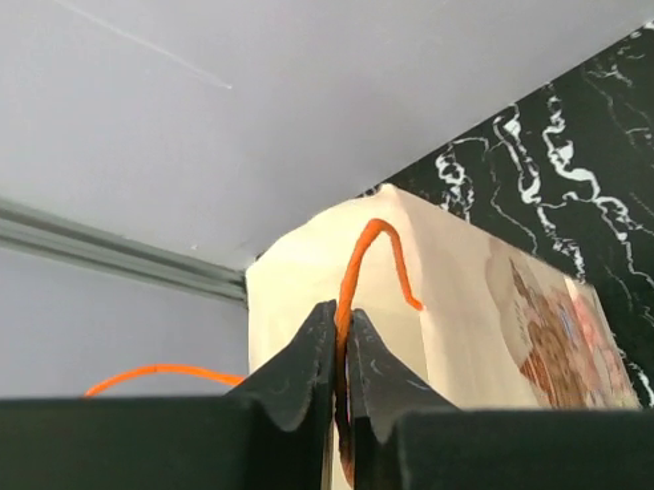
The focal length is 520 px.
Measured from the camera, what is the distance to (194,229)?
1.926 feet

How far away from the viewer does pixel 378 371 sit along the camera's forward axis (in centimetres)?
9.3

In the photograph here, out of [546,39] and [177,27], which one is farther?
[546,39]

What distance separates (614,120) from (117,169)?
17.88 inches

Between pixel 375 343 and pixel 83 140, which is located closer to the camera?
pixel 375 343

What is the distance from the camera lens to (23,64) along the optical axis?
14.13 inches

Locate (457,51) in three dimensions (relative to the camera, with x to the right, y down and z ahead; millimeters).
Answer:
(114, -169, 447)

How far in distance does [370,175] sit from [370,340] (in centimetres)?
48.2

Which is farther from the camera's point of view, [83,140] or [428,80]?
[428,80]

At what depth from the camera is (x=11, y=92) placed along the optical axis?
376 millimetres

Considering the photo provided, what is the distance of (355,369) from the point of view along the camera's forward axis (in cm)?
9.5

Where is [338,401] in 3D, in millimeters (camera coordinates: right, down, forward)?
(2, 32, 106)

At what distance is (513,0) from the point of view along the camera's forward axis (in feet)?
1.355

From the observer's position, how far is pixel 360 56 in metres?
0.426

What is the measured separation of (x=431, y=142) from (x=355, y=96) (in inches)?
5.03

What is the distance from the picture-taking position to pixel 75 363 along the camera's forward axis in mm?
477

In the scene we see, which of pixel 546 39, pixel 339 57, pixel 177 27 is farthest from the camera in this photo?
pixel 546 39

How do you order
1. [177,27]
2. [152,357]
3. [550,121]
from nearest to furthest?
[177,27] → [550,121] → [152,357]

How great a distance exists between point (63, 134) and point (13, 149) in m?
0.040

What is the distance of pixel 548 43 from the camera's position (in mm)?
464

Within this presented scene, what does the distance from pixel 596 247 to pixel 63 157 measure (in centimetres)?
46.4

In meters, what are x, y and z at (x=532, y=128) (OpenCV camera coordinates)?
(0.205, -0.117, 0.508)

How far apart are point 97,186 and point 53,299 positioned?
11.2 centimetres
